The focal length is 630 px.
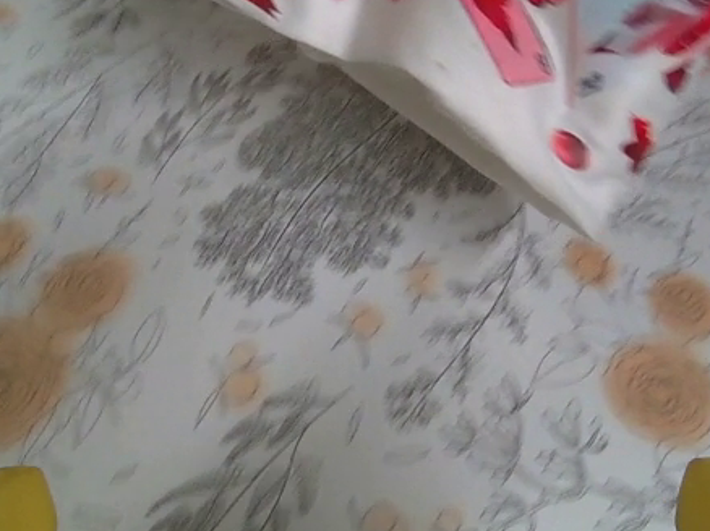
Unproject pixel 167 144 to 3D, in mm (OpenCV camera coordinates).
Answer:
(-78, -50, 262)

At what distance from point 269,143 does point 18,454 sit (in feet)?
0.49

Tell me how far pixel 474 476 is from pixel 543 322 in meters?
0.06

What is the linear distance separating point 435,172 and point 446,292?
6.0cm

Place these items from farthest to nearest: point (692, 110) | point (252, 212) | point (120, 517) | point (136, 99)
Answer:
point (692, 110), point (136, 99), point (252, 212), point (120, 517)

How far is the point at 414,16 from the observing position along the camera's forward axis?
18.0 centimetres

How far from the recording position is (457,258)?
0.24 m

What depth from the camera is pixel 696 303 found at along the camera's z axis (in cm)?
23.6

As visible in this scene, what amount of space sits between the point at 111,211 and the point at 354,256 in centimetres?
9.4

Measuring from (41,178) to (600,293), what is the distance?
22.0 cm

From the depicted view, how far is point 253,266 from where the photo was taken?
230 millimetres

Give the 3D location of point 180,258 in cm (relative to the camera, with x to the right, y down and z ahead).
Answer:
(-6.3, -0.3, 23.0)

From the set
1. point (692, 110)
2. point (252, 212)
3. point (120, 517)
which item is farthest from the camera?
point (692, 110)

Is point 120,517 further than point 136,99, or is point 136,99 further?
point 136,99

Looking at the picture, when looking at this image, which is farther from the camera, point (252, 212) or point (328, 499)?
point (252, 212)

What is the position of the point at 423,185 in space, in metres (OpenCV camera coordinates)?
(0.028, -0.033, 0.260)

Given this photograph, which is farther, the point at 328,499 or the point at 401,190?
the point at 401,190

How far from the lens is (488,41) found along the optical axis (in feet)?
0.58

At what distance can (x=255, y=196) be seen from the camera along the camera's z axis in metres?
0.25

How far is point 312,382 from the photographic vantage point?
8.09 inches

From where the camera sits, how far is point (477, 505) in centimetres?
18.7

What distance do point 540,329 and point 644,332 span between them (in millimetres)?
38

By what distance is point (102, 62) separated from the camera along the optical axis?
0.953 ft
